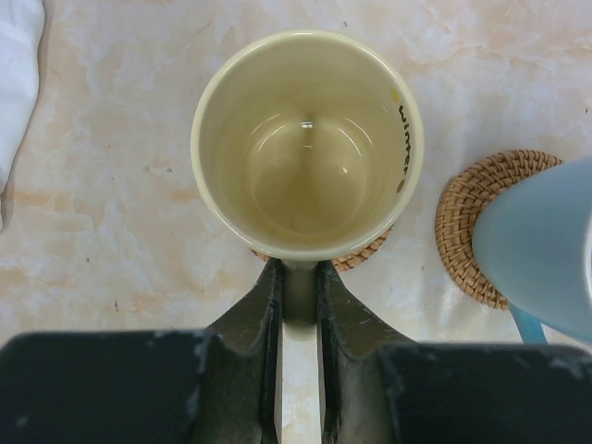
is the camera less than 0.2 m away from the spot at pixel column 376, row 58
Answer in JSON. -> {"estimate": true}
I wonder if the spot at pixel column 58, row 96 is further away from the camera than the spot at pixel column 235, row 193. Answer in JSON. -> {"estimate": true}
How far does the spot at pixel column 286, row 25 sit from the spot at pixel column 58, row 96, in metres? Answer in JSON. -> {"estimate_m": 0.151}
please estimate depth for the spot at pixel column 94, row 178
Give it in metres. Answer in JSON. -> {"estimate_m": 0.226}
Depth of the spot at pixel column 144, row 31 from the viewer, in metres? Answer in JSON. -> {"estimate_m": 0.226}
How much distance separates the camera from the spot at pixel column 286, row 25, in metres? Answer in JSON. -> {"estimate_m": 0.225}
